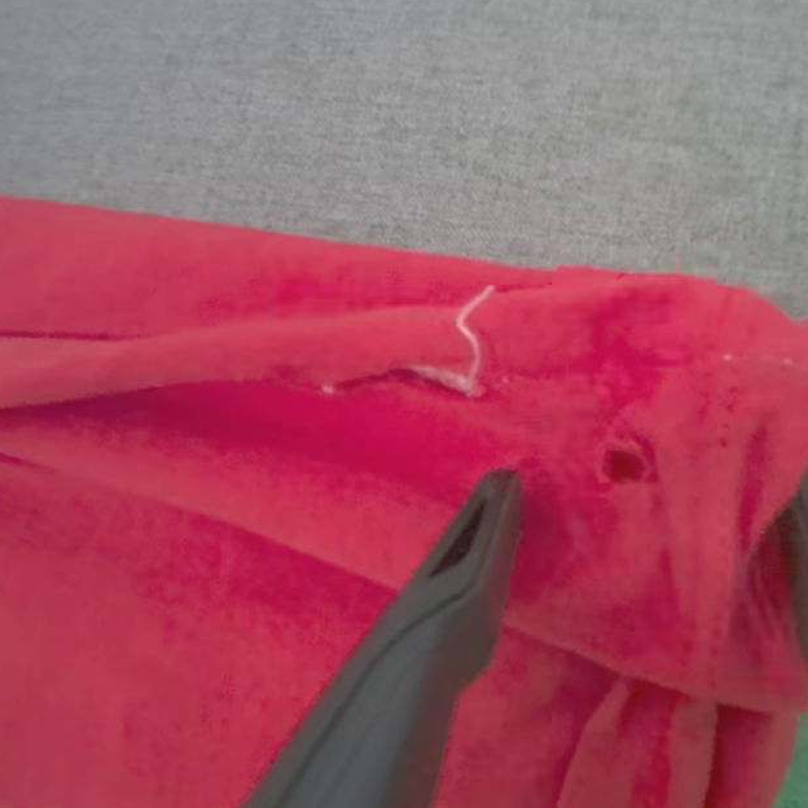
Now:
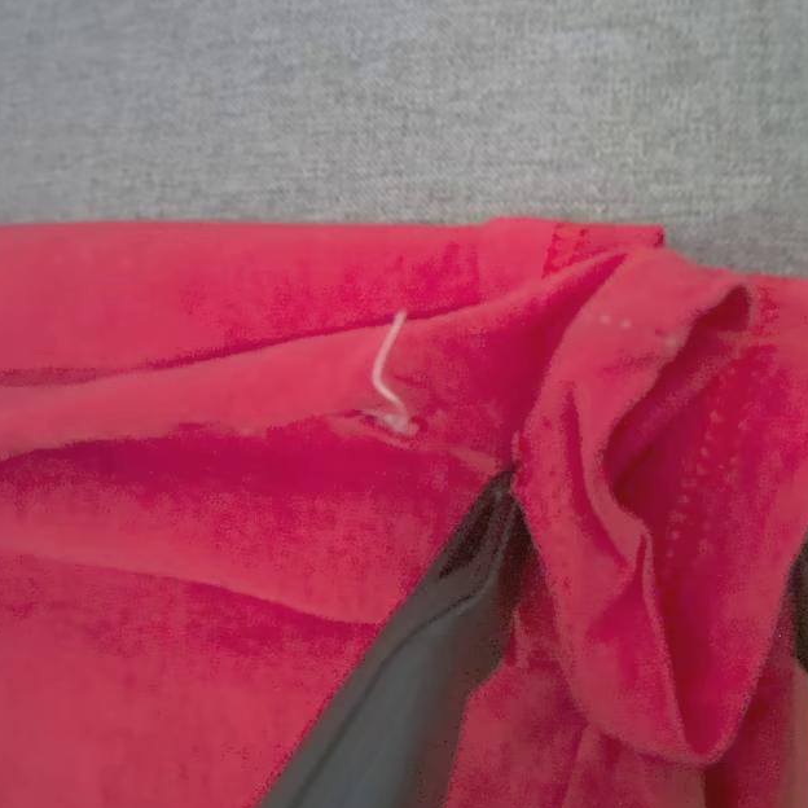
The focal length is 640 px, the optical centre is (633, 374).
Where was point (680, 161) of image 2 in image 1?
[721, 254]
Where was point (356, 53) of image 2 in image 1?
[464, 127]
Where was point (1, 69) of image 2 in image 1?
[136, 80]
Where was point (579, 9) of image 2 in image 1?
[654, 126]
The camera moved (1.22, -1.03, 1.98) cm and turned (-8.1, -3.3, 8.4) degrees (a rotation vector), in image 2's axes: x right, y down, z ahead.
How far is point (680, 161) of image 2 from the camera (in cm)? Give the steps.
Match in image 1: (721, 254)
Lens distortion: small
With the camera's turn undone = (721, 254) rotated by (8.1, 3.3, -8.4) degrees = (737, 141)
Disparity in x = 737 − 680 = 57 px
Pixels from centre = 737 − 633 = 104 px
Depth = (focal length × move right − pixels from centre × move ahead) ÷ disparity = (640 × 1.22 − 104 × 1.98) ÷ 57 = (780.8 − 205.92) ÷ 57 = 574.88 ÷ 57 = 10.1 cm
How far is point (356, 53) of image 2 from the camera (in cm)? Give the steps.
Match in image 1: (464, 127)
Lens distortion: small
With the camera's turn undone = (464, 127) rotated by (8.1, 3.3, -8.4) degrees = (451, 48)
Disparity in x = 451 − 356 = 95 px
Pixels from centre = 451 − 633 = -182 px
Depth = (focal length × move right − pixels from centre × move ahead) ÷ disparity = (640 × 1.22 − (-182) × 1.98) ÷ 95 = (780.8 − (-360.36)) ÷ 95 = 1141.16 ÷ 95 = 12.0 cm
